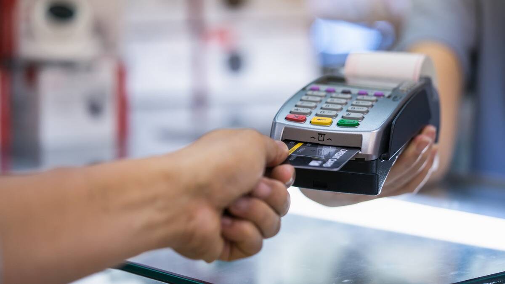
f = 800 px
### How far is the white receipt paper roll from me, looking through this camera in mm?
709

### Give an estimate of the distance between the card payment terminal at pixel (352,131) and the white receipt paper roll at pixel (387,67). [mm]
141

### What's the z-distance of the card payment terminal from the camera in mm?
589

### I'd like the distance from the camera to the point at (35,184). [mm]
485

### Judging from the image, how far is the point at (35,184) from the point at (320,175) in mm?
204

